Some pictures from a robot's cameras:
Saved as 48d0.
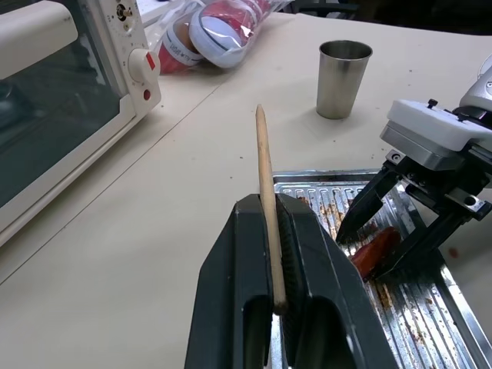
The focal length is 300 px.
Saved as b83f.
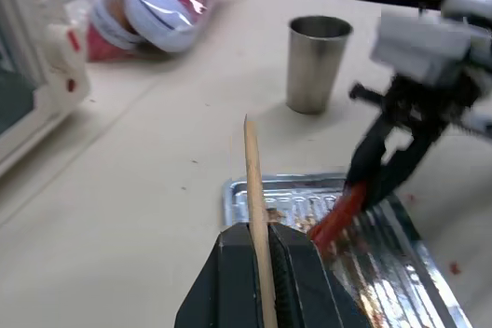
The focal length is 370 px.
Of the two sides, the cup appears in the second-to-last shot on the right.
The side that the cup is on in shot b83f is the right.
